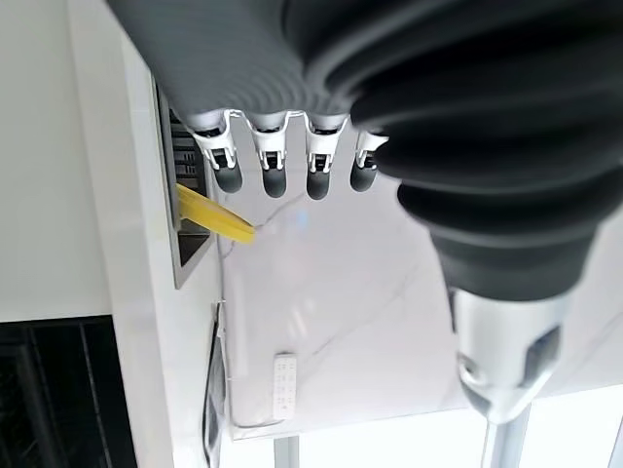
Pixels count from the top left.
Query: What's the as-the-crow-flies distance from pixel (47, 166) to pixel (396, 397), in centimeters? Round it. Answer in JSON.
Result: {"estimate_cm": 110}
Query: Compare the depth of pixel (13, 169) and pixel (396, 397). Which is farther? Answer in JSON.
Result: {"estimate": "pixel (396, 397)"}
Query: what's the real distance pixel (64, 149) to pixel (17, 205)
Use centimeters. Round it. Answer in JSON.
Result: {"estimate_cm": 7}
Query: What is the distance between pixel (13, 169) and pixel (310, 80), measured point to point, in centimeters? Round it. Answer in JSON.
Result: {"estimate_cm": 36}
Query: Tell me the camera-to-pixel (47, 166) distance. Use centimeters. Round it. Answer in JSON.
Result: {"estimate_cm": 28}
